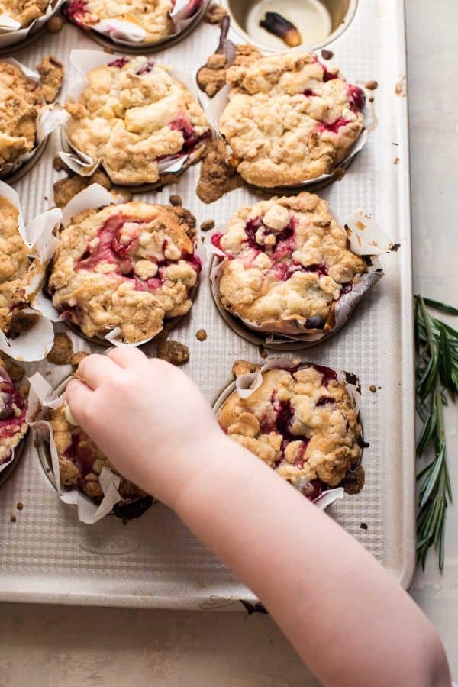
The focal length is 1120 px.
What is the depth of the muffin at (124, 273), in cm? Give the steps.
Edges: (49, 273), (200, 272)
Actual span ≈ 7.8 cm
Apparent span = √((200 − 49)² + (273 − 272)²) = 151 px
Distance from the camera = focal length × actual span / apparent span = 1120 × 7.8 / 151 = 57.9 cm
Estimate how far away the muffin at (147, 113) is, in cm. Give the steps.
Edges: (65, 128), (211, 128)
Actual span ≈ 7.8 cm
Apparent span = 211 − 65 = 146 px
Distance from the camera = focal length × actual span / apparent span = 1120 × 7.8 / 146 = 59.8 cm
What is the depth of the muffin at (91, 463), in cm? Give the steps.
Edges: (46, 414), (143, 514)
Actual span ≈ 7.0 cm
Apparent span = √((143 − 46)² + (514 − 414)²) = 139 px
Distance from the camera = focal length × actual span / apparent span = 1120 × 7.0 / 139 = 56.4 cm
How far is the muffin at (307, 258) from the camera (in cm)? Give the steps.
Edges: (211, 271), (382, 271)
Actual span ≈ 8.7 cm
Apparent span = 382 − 211 = 171 px
Distance from the camera = focal length × actual span / apparent span = 1120 × 8.7 / 171 = 57.0 cm
